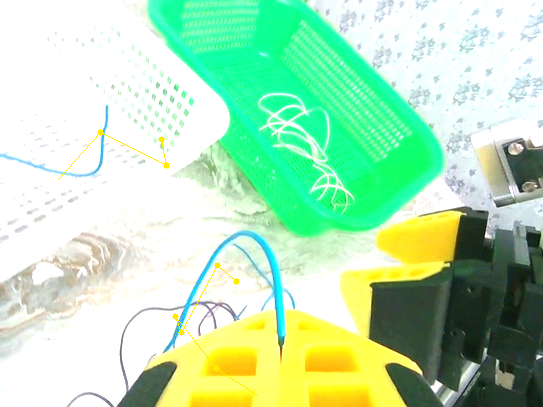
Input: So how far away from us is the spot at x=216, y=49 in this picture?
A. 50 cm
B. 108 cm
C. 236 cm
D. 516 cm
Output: A
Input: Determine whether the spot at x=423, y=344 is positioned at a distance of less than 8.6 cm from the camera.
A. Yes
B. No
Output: B
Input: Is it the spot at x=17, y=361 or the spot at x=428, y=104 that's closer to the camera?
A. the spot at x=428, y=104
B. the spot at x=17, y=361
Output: B
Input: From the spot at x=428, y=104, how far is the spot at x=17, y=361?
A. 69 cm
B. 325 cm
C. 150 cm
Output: A
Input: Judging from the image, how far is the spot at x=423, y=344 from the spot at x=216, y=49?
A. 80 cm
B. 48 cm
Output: B
